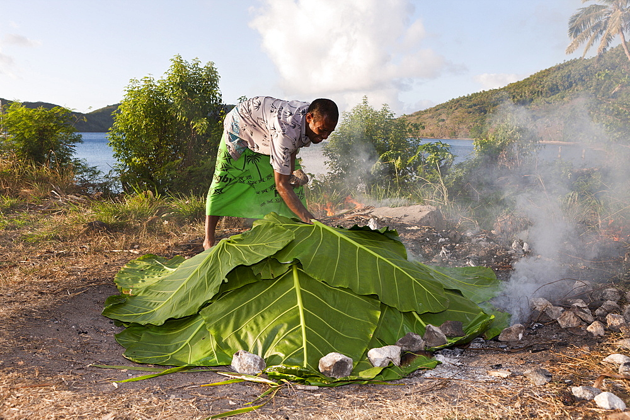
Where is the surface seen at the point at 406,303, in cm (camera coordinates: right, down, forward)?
(47, 48, 217)

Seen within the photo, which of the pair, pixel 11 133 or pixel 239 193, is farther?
pixel 11 133

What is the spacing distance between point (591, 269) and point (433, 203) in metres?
2.36

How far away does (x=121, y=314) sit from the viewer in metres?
2.56

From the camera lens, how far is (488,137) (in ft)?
20.7

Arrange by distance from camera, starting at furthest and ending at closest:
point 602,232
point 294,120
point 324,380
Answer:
1. point 602,232
2. point 294,120
3. point 324,380

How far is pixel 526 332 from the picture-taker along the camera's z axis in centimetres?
235

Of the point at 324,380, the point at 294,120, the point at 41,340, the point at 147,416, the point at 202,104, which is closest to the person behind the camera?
the point at 147,416

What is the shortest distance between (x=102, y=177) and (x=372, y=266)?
6.12 m

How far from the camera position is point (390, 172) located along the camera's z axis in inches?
268

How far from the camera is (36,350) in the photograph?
2127 mm

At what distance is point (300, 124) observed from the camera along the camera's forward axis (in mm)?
2930

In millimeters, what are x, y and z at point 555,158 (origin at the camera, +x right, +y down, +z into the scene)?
(3549, -761, 6188)

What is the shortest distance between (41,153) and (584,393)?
26.1 ft

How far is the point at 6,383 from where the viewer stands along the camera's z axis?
1.75m

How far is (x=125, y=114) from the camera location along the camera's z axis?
19.6 feet

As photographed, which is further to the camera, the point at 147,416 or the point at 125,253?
the point at 125,253

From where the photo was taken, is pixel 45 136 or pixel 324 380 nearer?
pixel 324 380

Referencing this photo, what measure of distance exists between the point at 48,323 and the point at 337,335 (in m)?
1.76

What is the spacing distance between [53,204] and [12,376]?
15.9ft

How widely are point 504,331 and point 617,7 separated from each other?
6.93 metres

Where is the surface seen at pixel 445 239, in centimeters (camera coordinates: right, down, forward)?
(134, 30, 431)

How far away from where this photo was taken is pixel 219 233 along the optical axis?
4.64m
